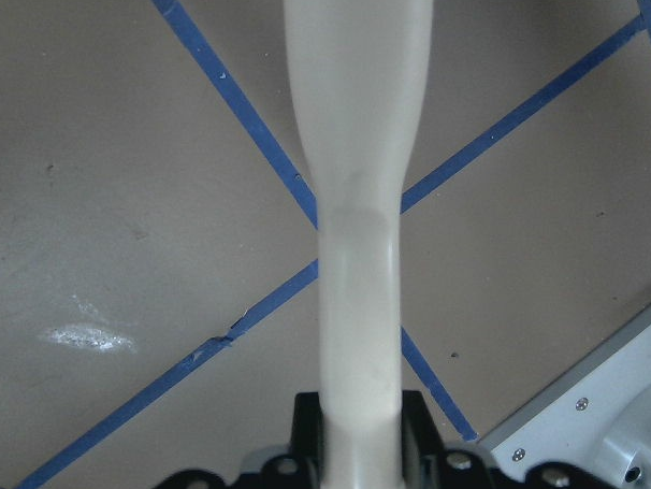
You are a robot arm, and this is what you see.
camera range to the spot at <123, 77> (millimetres) = 227
lens-to-spot at <430, 405> distance (millimetres) = 348
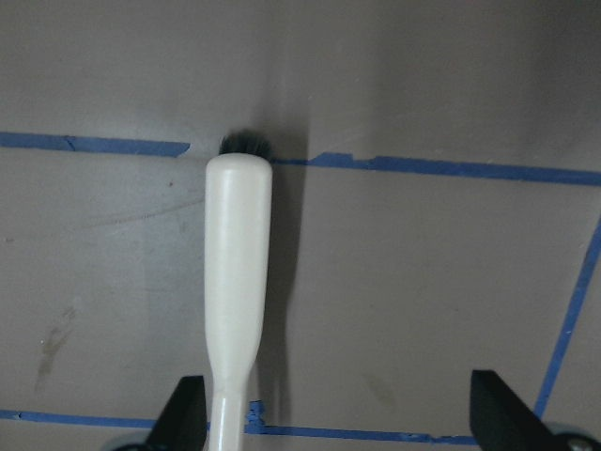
camera range to the spot at <166, 354> (millimetres) = 402
lens-to-spot at <451, 365> distance (millimetres) = 404
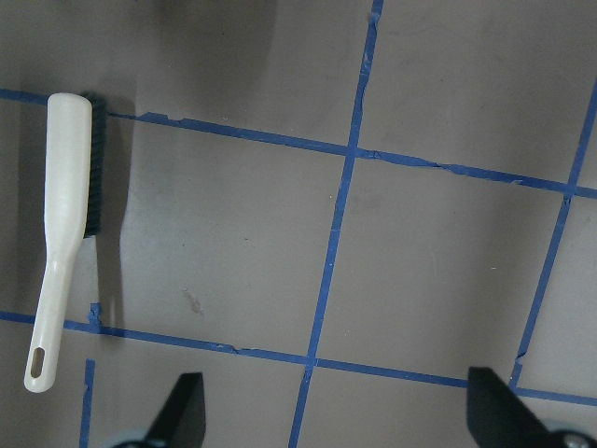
camera range to the spot at <395, 228> (millimetres) = 463
lens-to-spot at <129, 314> distance (millimetres) = 481
